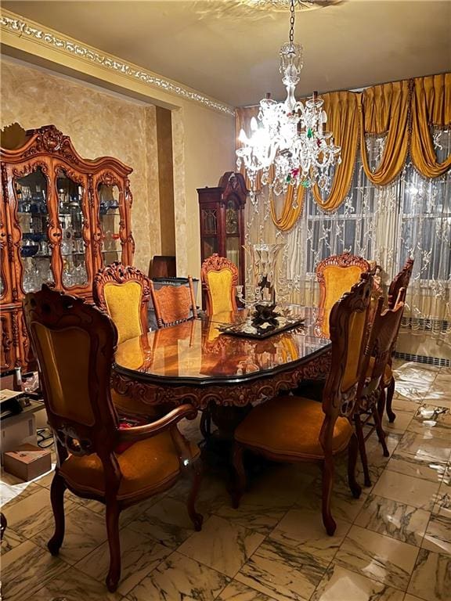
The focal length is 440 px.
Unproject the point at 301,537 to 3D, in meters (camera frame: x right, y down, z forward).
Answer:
(0.34, 1.05, 1.96)

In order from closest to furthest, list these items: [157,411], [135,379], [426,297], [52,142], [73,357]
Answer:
[73,357] → [135,379] → [157,411] → [52,142] → [426,297]

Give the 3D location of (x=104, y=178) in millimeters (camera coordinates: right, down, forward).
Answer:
(-1104, -1118, 4027)

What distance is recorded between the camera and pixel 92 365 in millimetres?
1506

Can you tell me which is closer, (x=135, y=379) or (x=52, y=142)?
(x=135, y=379)

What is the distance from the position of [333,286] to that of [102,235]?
2.13 metres

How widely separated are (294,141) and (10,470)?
285cm

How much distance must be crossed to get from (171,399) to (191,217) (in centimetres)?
324

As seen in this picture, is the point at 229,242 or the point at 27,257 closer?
the point at 27,257

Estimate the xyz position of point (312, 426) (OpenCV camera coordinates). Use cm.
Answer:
(40, 58, 204)

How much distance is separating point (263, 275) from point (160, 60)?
2249 millimetres

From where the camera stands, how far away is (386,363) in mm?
2346

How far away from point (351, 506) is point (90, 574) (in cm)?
124

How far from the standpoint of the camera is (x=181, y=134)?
15.1 feet

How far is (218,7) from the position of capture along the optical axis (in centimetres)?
287

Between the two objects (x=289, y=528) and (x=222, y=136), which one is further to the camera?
(x=222, y=136)

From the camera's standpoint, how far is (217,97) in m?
4.82

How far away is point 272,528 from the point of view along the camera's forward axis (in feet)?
6.65

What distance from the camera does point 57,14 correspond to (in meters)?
2.93

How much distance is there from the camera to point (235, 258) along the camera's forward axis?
17.0 feet

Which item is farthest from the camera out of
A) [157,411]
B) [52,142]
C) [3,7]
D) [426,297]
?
[426,297]

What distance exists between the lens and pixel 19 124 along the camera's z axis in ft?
12.0

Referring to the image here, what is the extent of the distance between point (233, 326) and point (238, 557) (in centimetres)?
133
